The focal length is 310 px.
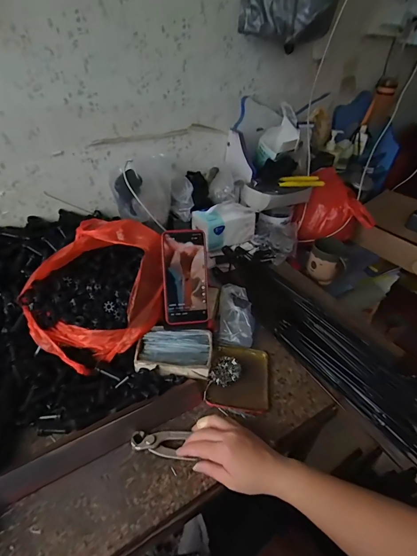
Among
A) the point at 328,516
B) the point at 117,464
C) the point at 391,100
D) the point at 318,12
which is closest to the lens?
the point at 328,516

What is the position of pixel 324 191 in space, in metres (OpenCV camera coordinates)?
(0.334, -0.249, 0.901)

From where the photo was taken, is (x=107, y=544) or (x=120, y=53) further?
(x=120, y=53)

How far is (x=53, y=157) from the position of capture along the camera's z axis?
2.277ft

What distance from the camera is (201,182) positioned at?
91.7 cm

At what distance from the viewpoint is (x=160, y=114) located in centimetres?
76.4

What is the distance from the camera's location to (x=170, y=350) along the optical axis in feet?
1.81

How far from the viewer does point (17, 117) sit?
616 mm

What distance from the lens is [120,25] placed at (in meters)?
0.62

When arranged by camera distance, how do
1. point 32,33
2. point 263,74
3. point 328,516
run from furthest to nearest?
point 263,74
point 32,33
point 328,516

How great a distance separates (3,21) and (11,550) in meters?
0.78

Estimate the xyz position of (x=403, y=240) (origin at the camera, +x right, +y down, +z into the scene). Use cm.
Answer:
(56.8, -10.8, 91.1)

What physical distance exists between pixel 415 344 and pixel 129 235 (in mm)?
1457

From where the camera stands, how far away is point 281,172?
2.965ft

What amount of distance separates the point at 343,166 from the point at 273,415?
40.12 inches

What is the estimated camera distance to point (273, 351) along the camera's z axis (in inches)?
23.64

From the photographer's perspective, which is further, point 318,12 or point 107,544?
point 318,12

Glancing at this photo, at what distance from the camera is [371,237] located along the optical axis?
1.02 m

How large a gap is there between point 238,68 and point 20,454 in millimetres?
946

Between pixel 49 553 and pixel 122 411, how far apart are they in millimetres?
171

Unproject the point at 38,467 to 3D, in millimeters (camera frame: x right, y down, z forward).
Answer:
(-220, 246, 406)

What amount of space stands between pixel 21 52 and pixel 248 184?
55.9 centimetres

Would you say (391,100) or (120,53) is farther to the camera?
(391,100)
